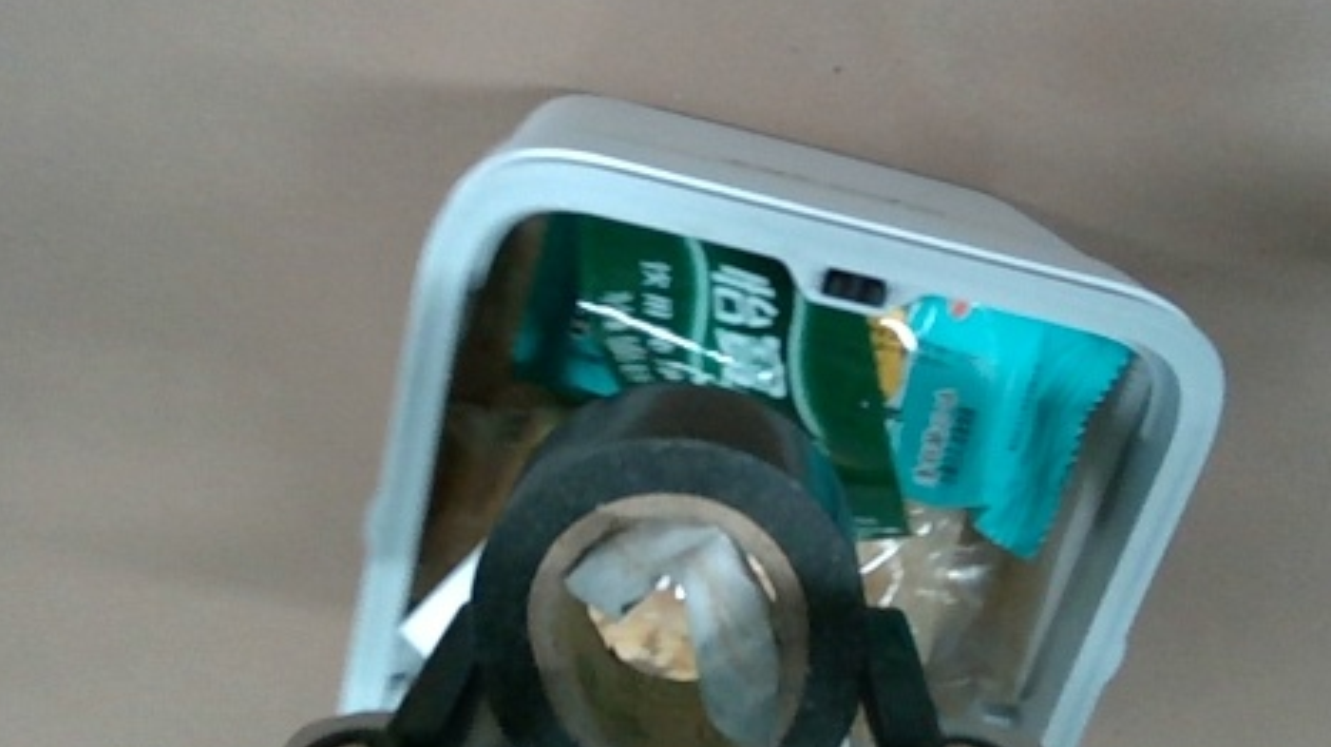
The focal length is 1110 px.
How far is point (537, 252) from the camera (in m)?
0.20
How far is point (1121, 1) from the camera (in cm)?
29.9
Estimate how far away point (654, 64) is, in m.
0.29
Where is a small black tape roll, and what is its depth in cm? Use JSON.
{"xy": [622, 739], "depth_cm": 15.0}
